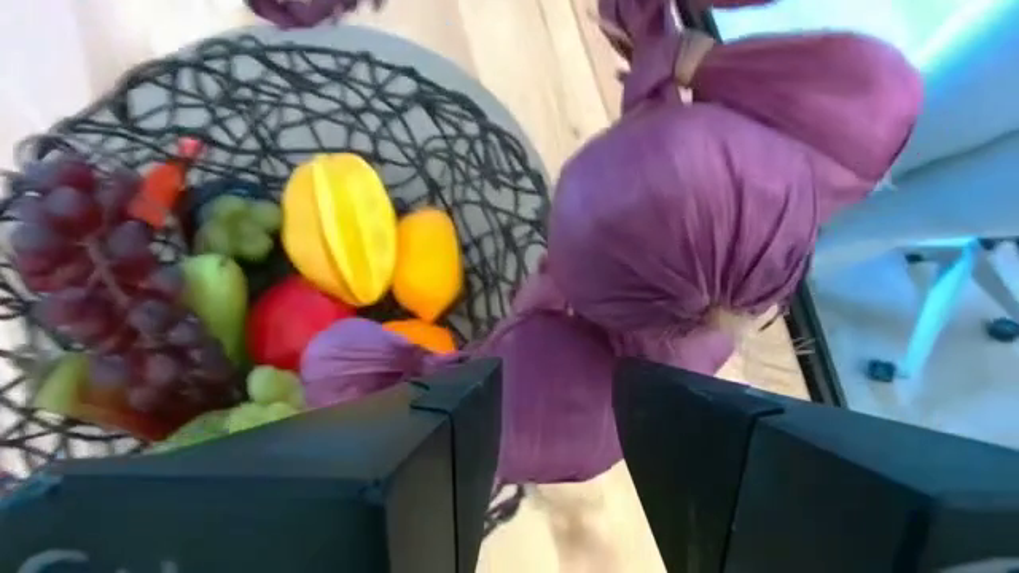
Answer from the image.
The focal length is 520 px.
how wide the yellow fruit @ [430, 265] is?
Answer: 4.2 cm
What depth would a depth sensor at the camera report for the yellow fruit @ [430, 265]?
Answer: 34.0 cm
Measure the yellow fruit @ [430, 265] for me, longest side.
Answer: 7.6 cm
